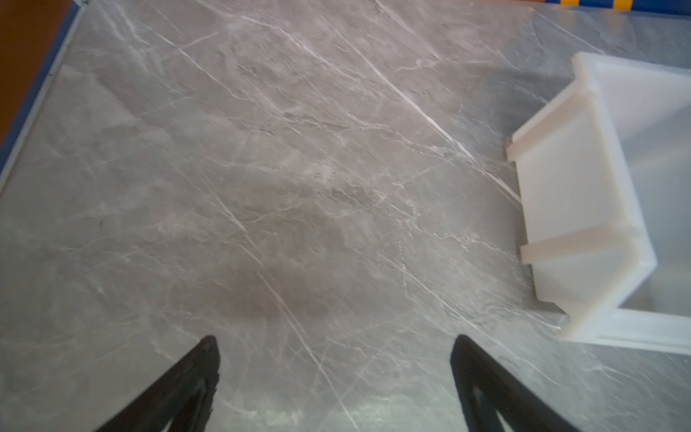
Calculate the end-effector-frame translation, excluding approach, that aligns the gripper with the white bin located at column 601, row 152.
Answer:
Needs 6.3 in to the right and 2.1 in up to point at the white bin.
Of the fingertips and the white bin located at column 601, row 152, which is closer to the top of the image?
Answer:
The white bin located at column 601, row 152 is nearer the top of the image than the fingertips.
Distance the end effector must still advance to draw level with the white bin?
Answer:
About 3.3 in.
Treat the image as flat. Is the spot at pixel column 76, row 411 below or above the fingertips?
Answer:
The spot at pixel column 76, row 411 appears below the fingertips in the image.
